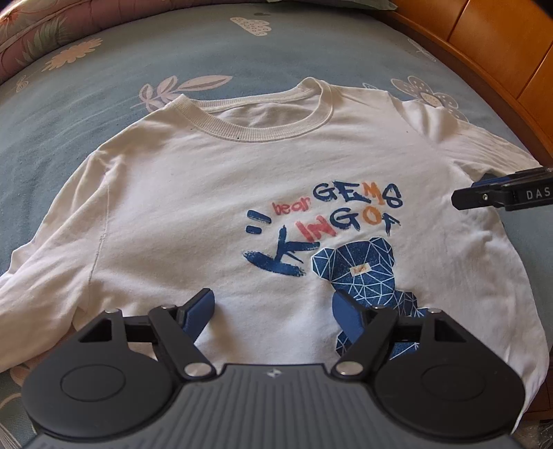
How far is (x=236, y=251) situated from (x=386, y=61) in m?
0.476

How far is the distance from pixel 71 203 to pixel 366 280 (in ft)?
0.826

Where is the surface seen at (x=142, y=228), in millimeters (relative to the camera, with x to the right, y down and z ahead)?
(-95, -4, 169)

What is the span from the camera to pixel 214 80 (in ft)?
0.886

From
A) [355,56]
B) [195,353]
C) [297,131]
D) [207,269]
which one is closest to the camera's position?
[195,353]

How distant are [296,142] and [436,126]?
222mm

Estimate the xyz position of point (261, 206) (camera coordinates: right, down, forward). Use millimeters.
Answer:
(-9, -20, 192)

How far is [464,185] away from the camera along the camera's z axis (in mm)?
234

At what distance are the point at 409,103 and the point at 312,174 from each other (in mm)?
227

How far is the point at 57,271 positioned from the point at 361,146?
0.931 feet

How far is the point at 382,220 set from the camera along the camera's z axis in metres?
0.202

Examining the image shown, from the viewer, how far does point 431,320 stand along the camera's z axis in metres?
0.080

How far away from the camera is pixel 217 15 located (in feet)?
1.345

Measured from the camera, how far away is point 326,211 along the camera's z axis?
0.197 meters

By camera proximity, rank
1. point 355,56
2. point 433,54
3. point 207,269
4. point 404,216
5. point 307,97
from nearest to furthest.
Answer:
point 207,269, point 404,216, point 307,97, point 355,56, point 433,54

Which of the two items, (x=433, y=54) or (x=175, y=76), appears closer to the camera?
(x=175, y=76)

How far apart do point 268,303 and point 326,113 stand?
0.206 m

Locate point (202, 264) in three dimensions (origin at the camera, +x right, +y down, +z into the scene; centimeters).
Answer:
(-4.8, 2.1, 16.6)

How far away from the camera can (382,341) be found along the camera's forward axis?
7.2cm

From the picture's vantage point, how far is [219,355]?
0.141 meters

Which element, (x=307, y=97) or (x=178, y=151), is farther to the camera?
(x=307, y=97)

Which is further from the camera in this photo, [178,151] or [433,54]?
[433,54]

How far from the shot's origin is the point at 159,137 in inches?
8.46
